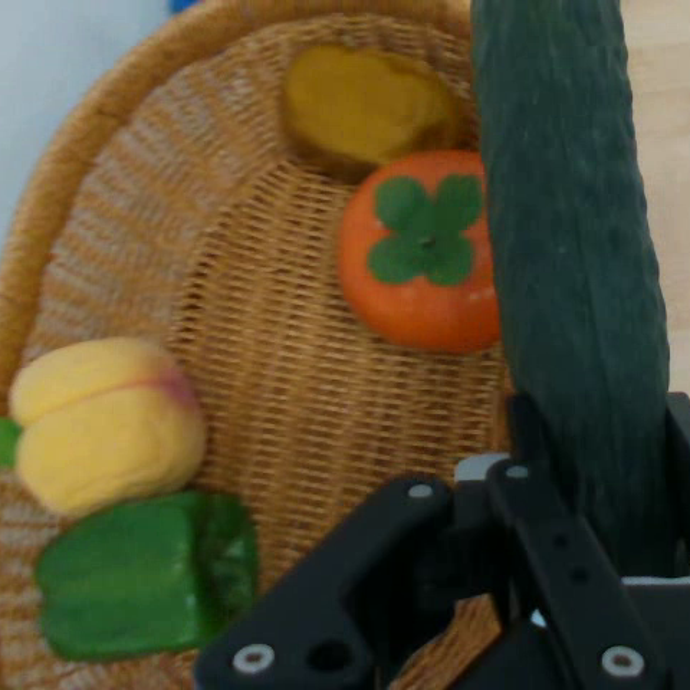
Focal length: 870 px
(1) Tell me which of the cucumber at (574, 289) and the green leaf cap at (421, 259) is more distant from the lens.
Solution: the green leaf cap
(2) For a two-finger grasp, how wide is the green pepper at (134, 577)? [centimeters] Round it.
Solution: 6 cm
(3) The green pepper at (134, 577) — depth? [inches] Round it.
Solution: 13 in
